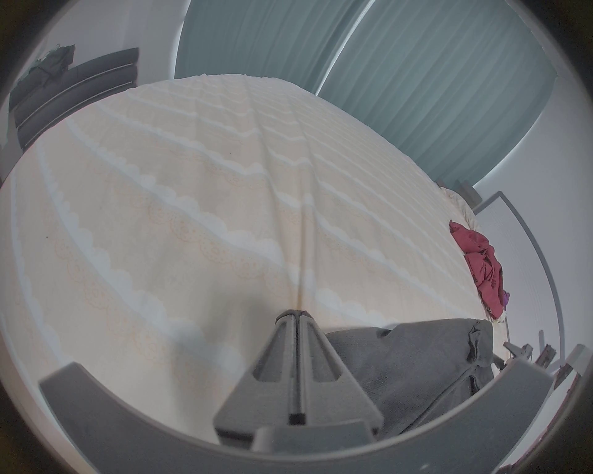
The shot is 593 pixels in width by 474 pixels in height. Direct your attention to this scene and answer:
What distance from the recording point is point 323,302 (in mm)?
127

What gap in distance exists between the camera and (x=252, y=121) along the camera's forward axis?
240 millimetres

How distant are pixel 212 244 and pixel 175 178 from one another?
85 mm

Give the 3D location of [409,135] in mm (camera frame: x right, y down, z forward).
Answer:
(999, -897, 1070)

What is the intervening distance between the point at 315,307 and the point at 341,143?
0.411m

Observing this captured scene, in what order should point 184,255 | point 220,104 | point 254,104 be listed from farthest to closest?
point 254,104 > point 220,104 > point 184,255

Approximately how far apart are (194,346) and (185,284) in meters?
0.040

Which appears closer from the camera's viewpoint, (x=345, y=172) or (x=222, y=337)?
(x=222, y=337)

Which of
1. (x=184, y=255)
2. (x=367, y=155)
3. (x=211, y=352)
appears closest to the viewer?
(x=211, y=352)

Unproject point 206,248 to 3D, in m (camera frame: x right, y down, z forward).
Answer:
(-0.066, 0.009, 0.111)

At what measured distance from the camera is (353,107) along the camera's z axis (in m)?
1.064

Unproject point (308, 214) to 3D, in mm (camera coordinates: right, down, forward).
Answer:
(14, -24, 167)

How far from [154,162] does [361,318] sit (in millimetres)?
264

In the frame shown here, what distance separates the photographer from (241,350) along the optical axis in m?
0.084

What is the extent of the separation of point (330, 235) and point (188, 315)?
0.147 m

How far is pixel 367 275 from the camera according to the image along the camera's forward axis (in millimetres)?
164

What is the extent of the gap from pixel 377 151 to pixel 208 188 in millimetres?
618

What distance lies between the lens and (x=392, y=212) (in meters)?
0.276

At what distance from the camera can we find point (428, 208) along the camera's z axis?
450 mm

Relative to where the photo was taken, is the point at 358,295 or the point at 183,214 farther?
the point at 358,295

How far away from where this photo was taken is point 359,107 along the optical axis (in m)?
1.045

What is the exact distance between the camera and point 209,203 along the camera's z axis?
132mm

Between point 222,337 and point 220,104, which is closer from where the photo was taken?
point 222,337
